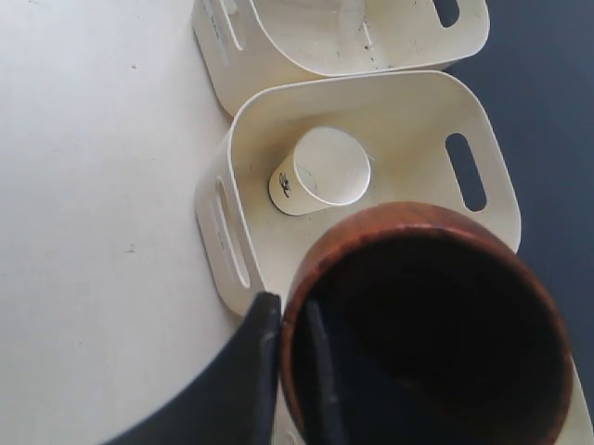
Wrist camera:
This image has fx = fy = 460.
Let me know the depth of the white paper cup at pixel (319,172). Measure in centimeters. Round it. Approx. 46 cm
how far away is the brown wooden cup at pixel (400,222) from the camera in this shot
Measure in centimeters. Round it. Approx. 11 cm
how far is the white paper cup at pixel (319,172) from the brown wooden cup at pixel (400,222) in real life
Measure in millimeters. Approx. 354 mm
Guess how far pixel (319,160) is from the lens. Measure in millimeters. Approx. 440 mm
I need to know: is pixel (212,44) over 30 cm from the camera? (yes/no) Yes
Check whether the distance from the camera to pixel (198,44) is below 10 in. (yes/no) No
